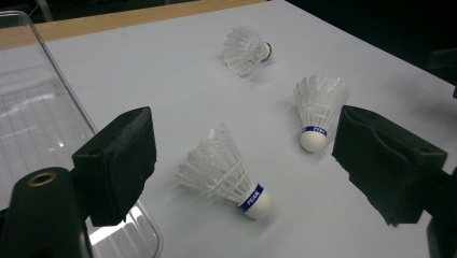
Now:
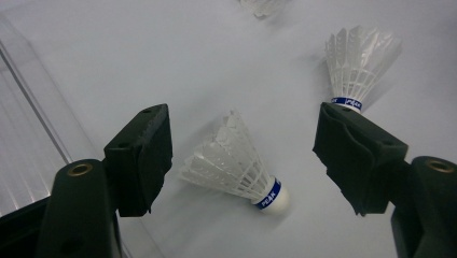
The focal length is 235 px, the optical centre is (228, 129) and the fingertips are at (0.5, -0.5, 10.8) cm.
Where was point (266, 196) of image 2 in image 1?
[250, 195]
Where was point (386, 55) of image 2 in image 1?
[338, 94]
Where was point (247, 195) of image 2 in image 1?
[233, 195]
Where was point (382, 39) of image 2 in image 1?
[332, 83]
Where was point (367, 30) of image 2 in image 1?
[321, 77]
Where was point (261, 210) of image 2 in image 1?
[246, 212]
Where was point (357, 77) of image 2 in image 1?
[319, 111]
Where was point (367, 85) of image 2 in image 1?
[327, 117]
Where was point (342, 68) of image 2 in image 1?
[307, 105]
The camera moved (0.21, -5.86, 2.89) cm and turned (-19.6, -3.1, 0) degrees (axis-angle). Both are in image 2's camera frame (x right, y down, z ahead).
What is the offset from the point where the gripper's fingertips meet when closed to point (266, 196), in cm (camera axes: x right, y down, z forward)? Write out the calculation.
In image 1: (250, 195)
Lens distortion: small
Without the rotation = (250, 195) rotated by (19.6, 3.1, 0) degrees = (262, 113)
Shift in y = 113 - 196 = -83 px
Pixels from centre = 113 - 129 = -16 px
Depth = (focal length * move down - pixels from centre * move ahead) / shift = (235 * (-5.86) - (-16) * 2.89) / (-83) = (-1377.1 - (-46.24)) / (-83) = -1330.86 / (-83) = 16.0 cm
Right of the camera = (x - centre x) * depth / focal length = (266 - 228) * 16.0 / 235 = 2.6 cm
Down from the camera = (y - centre y) * depth / focal length = (196 - 129) * 16.0 / 235 = 4.6 cm
Offset = (right, down, depth) - fingertips = (2.6, 4.6, 16.0) - (0.5, -0.5, 10.8) = (2.1, 5.1, 5.2) cm
Between the fingers? no
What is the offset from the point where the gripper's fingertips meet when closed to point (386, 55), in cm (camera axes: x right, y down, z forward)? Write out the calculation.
In image 1: (338, 94)
Lens distortion: small
Without the rotation = (338, 94) rotated by (19.6, 3.1, 0) degrees = (369, 1)
Shift in y = 1 - 55 = -54 px
Pixels from centre = 1 - 129 = -128 px
Depth = (focal length * move down - pixels from centre * move ahead) / shift = (235 * (-5.86) - (-128) * 2.89) / (-54) = (-1377.1 - (-369.92)) / (-54) = -1007.18 / (-54) = 18.7 cm
Right of the camera ≈ 12.7 cm
Down from the camera ≈ -6.0 cm
Offset = (right, down, depth) - fingertips = (12.7, -6.0, 18.7) - (0.5, -0.5, 10.8) = (12.2, -5.5, 7.9) cm
Between the fingers? no
